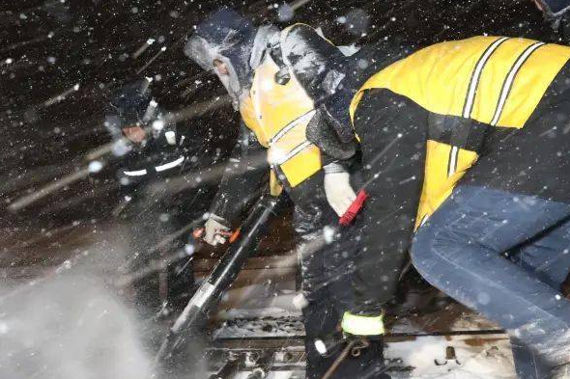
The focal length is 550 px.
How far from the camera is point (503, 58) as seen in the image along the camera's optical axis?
197 cm

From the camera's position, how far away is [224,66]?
288cm

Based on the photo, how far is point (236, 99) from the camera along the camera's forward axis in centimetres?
300

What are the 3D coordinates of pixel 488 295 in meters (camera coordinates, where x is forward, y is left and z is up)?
(2.00, -0.70, -0.37)

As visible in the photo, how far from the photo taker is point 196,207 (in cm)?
456

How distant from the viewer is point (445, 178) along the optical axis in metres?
2.11

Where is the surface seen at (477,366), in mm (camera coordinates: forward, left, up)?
(3118, -1032, -964)

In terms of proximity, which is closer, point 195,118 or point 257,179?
point 257,179

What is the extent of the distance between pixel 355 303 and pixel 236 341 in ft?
5.70

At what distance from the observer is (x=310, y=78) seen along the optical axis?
262 centimetres

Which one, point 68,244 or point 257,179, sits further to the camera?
point 68,244

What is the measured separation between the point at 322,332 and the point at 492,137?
1.43m

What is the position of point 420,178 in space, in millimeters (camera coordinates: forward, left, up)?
(2067, -486, 39)

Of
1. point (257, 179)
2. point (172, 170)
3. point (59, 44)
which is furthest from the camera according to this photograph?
point (59, 44)

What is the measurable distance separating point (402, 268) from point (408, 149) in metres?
0.47

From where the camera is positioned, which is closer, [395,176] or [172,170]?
[395,176]

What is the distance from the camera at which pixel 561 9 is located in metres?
2.49

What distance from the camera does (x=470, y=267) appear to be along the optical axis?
2001 millimetres

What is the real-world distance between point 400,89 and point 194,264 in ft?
13.8

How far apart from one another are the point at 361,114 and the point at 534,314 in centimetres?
91

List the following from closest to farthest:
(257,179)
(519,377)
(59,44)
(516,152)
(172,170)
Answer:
(516,152)
(519,377)
(257,179)
(172,170)
(59,44)

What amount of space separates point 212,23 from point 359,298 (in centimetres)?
158

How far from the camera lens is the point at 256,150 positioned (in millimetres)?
3306
